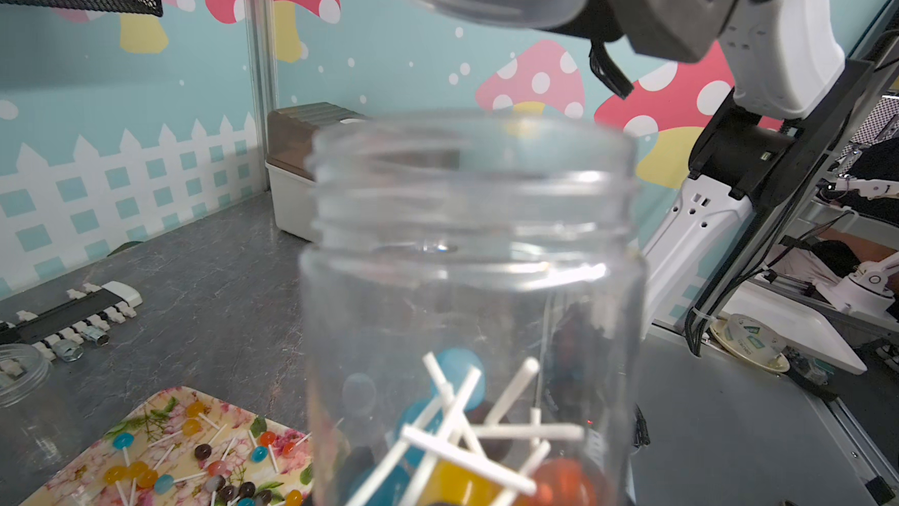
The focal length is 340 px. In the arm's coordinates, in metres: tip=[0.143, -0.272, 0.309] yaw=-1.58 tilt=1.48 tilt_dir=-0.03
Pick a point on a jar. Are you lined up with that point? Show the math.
Jar: at (473, 305)
Where the gripper would land if lowered vertically: (464, 468)
Gap right in the picture ≈ -0.011 m (measured in the arm's xy plane; from this camera angle, the point appears right of the landing spot)
Gap up in the picture ≈ -0.008 m (measured in the arm's xy plane; from this camera angle, the point appears above the landing spot)
Picture right, in the arm's axes = (cos(yaw), sin(yaw)) = (cos(-1.58), sin(-1.58)) = (-0.009, -1.000)
Picture up, in the arm's axes = (-sin(yaw), cos(yaw)) = (1.000, -0.009)
Move = gap right × picture right + gap up × picture up = -0.011 × (-0.009, -1.000) + (-0.008) × (1.000, -0.009) = (-0.008, 0.011) m
Goal = tip + move = (0.143, -0.272) + (-0.008, 0.011) = (0.135, -0.261) m
Length of the move = √((-0.008)² + 0.011²) = 0.014 m
Lined up (within 0.02 m)? 0.014 < 0.02, so yes
